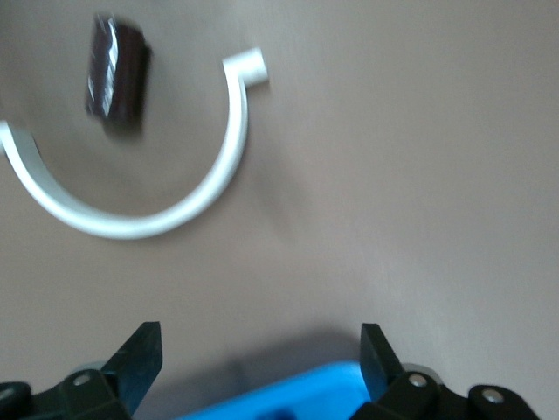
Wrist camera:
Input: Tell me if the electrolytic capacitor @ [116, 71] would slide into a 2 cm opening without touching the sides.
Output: no
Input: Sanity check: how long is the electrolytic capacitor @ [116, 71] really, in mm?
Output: 72 mm
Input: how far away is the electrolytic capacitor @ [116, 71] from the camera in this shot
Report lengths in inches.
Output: 8.3 in
